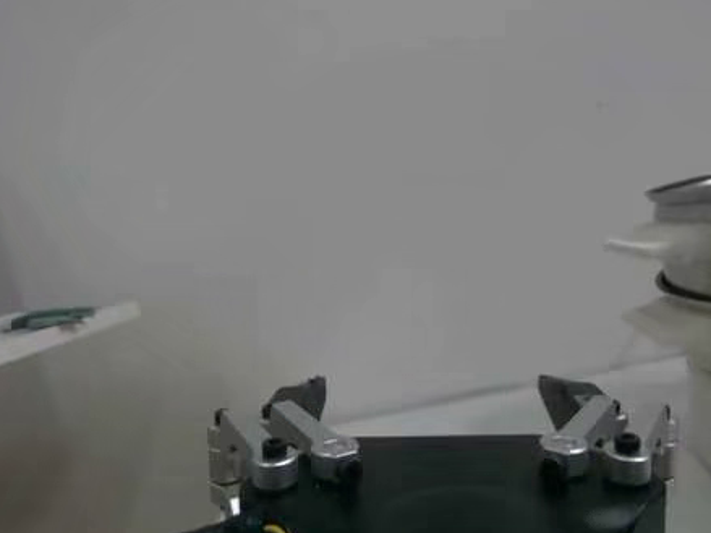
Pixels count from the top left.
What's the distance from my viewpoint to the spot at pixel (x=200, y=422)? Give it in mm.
Somewhere near 744 mm.
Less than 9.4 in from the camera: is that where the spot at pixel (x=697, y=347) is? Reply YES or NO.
NO
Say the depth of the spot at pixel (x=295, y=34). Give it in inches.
Depth: 26.0 in.
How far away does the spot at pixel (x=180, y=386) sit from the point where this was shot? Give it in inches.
Close to 29.2 in.
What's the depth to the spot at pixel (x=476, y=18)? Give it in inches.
Its depth is about 24.5 in.
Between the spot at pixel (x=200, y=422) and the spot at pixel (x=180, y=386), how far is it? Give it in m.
They're about 0.055 m apart.
